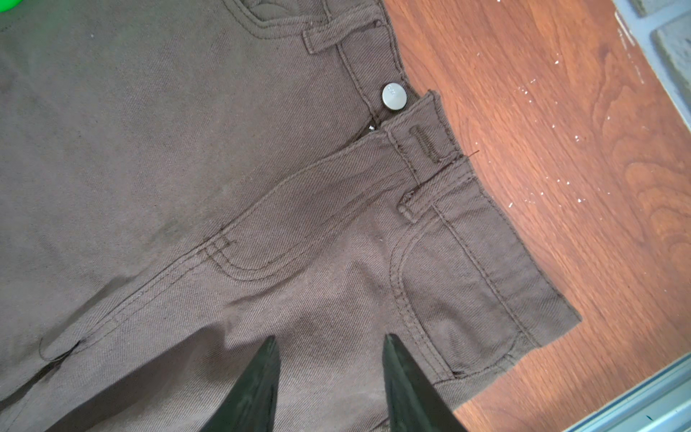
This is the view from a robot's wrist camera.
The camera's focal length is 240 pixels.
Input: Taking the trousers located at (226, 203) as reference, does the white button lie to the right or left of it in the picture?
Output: Right
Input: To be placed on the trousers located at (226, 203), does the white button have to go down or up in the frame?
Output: Down
